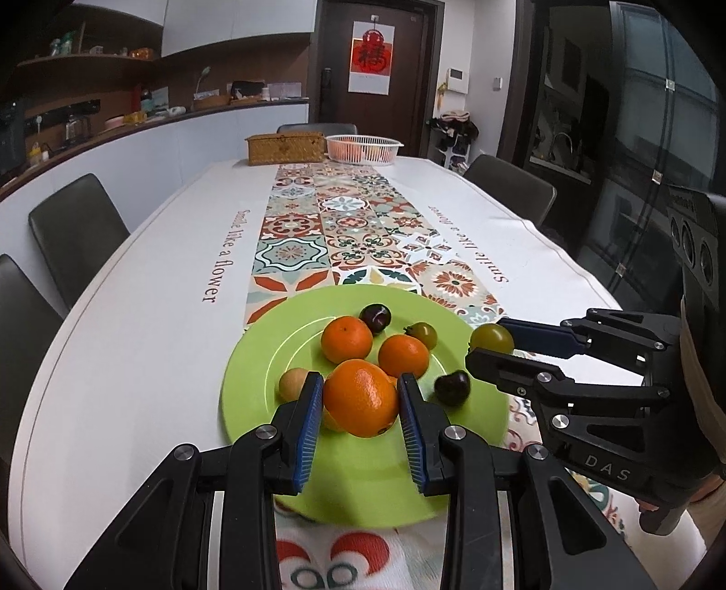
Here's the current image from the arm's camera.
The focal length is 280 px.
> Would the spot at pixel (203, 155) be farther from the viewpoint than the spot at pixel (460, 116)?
no
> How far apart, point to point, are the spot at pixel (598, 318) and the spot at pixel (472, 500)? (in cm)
about 14.3 cm
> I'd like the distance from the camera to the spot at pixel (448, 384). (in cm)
about 19.4 cm
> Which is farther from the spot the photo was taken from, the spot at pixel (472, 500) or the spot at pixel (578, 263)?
the spot at pixel (578, 263)
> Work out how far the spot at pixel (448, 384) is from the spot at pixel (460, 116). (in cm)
about 224.0 cm
